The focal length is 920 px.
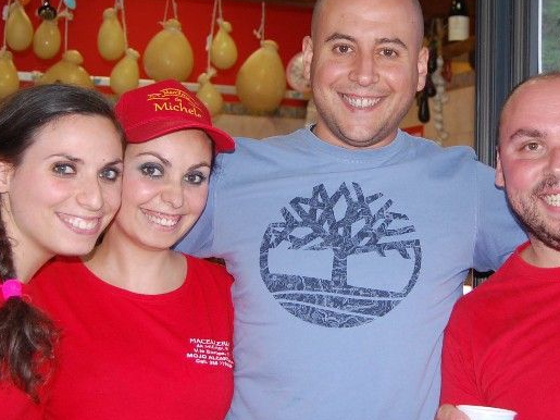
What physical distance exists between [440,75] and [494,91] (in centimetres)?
334

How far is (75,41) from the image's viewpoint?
23.1 ft

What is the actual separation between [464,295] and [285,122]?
5.39m

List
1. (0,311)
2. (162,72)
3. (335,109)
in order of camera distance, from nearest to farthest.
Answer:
(0,311) → (335,109) → (162,72)

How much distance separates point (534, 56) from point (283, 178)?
0.78 m

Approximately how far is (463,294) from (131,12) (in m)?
5.48

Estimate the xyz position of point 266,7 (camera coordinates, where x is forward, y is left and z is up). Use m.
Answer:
(7.40, 0.10, 1.63)

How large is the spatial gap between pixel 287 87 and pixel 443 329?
548 centimetres

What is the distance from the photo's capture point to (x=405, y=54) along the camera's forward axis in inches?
87.6

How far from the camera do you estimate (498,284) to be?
2.04 meters

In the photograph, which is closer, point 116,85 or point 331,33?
point 331,33

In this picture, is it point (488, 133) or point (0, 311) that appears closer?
point (0, 311)

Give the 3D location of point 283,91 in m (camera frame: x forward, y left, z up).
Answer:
(5.65, -0.02, 0.72)

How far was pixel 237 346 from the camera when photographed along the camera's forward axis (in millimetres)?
2160

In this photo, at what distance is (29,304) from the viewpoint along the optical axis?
6.17 ft

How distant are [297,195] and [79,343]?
597 millimetres

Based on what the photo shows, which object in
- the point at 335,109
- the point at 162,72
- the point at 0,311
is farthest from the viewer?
the point at 162,72

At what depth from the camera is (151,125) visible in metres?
2.11

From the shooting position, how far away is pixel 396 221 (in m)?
2.13

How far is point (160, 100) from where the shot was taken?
216 centimetres

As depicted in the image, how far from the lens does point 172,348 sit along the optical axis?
207 cm

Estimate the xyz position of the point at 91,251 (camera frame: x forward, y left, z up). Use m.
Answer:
(2.23, 0.45, -0.10)
